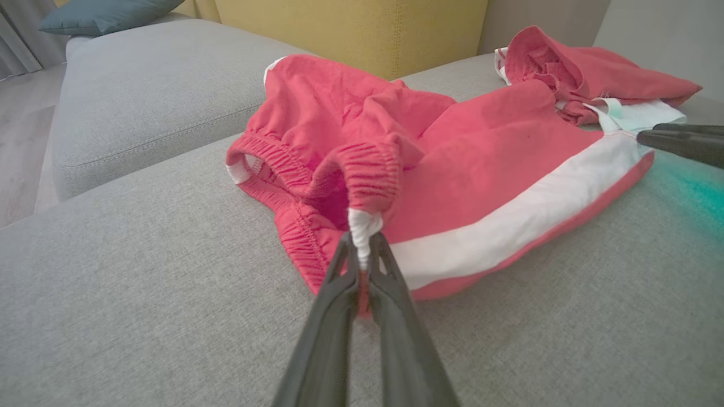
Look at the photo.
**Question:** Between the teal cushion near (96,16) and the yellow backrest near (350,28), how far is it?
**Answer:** About 115.6 centimeters, straight-line.

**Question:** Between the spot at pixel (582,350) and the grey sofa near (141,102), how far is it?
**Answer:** About 61.3 centimeters, straight-line.

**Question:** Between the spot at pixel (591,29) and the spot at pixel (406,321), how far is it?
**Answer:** About 97.9 centimeters, straight-line.

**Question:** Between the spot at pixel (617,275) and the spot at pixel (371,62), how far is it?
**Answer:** About 57.7 centimeters, straight-line.

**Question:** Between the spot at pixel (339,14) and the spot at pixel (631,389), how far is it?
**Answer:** About 71.9 centimeters, straight-line.

